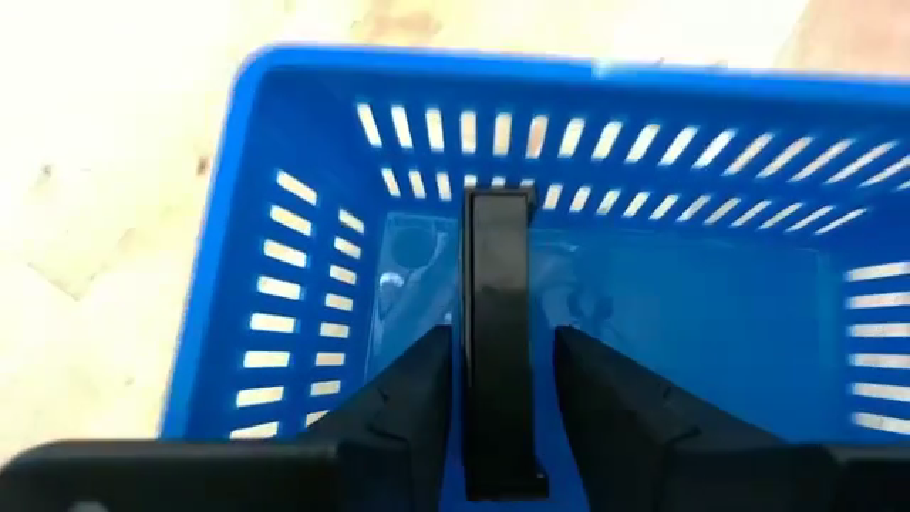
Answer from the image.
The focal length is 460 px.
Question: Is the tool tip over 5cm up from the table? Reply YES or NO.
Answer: NO

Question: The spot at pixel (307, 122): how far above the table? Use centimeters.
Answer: 5.0cm

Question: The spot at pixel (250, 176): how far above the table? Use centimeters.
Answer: 5.9cm

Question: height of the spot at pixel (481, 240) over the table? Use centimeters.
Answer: 4.1cm

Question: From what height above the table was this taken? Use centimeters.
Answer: 13.9cm

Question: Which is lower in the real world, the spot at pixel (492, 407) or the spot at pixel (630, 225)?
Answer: The spot at pixel (630, 225)

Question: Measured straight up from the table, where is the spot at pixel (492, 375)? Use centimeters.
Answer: 4.1cm

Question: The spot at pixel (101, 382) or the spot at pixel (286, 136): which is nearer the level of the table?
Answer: The spot at pixel (101, 382)

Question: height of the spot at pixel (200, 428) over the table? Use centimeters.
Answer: 5.8cm

